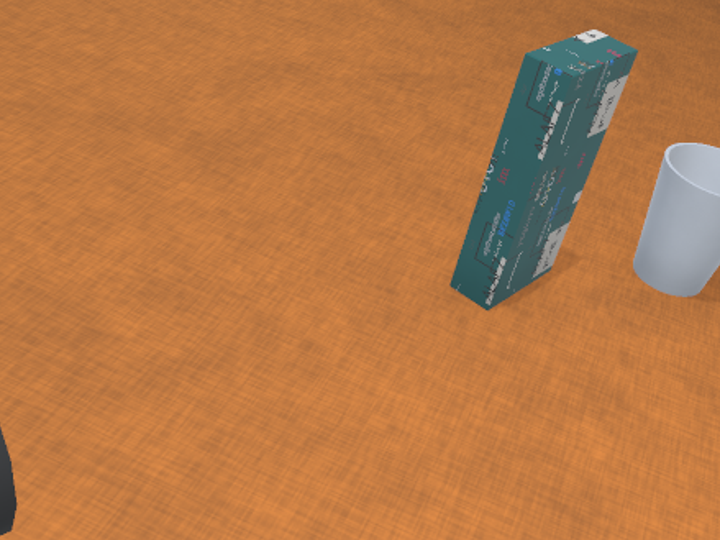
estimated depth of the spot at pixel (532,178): 67.9 cm
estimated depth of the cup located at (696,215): 76.3 cm
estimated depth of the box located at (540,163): 67.1 cm
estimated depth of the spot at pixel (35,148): 79.5 cm
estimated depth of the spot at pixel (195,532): 52.5 cm
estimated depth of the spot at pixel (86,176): 77.8 cm
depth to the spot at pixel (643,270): 81.8 cm
